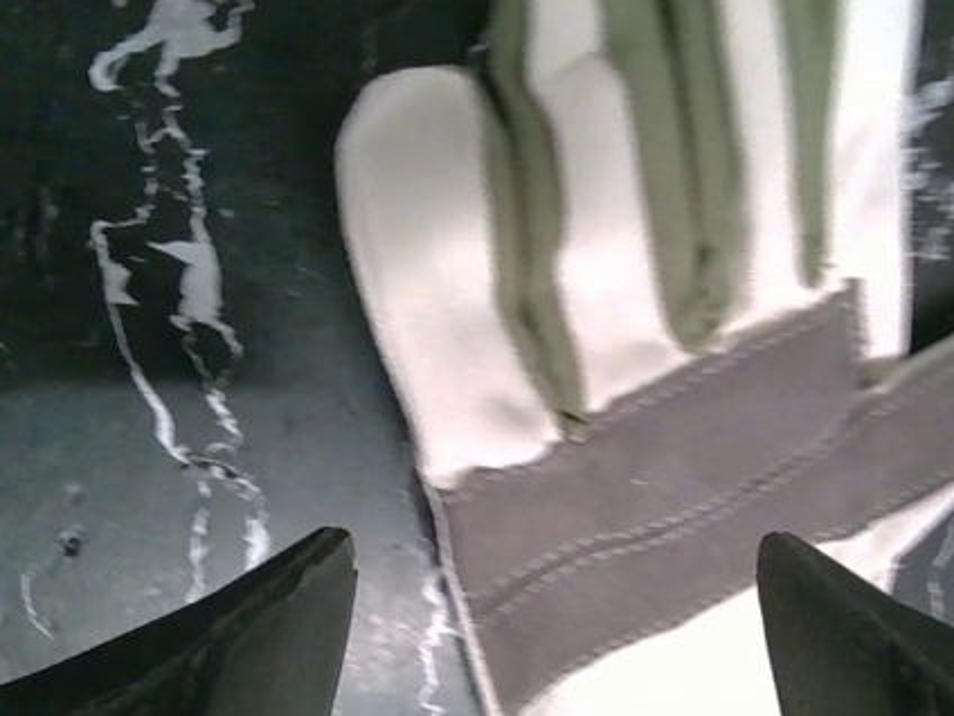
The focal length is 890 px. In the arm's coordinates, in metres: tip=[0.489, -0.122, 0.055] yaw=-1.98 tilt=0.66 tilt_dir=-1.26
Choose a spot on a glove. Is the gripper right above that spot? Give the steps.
Glove: pixel (628, 255)
Spot straight below the gripper: (475, 472)
Gap right in the image ≈ 0.037 m
Gap up in the image ≈ 0.038 m
Image right, in the arm's axes = (cos(yaw), sin(yaw)) = (cos(-1.98), sin(-1.98)) = (-0.398, -0.917)
Image up, in the arm's axes = (-sin(yaw), cos(yaw)) = (0.917, -0.398)
Move = gap right × image right + gap up × image up = 0.037 × (-0.398, -0.917) + 0.038 × (0.917, -0.398) = (0.020, -0.049) m
New position = tip + move = (0.489, -0.122) + (0.020, -0.049) = (0.509, -0.171) m
Length of the move = √(0.020² + (-0.049)²) = 0.053 m
Lined up (within 0.02 m)? 0.053 ≥ 0.02, so no
